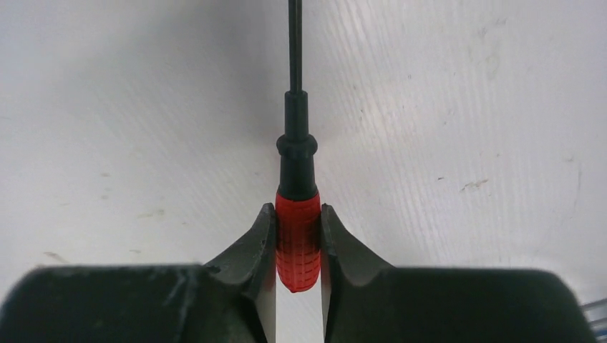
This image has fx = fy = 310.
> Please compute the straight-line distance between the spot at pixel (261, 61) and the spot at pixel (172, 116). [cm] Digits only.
6
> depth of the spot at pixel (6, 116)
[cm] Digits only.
17
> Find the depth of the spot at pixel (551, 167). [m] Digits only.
0.20
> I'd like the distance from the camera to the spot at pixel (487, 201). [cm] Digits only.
21
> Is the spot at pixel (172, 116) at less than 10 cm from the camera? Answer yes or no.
No
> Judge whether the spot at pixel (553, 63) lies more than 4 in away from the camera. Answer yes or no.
Yes
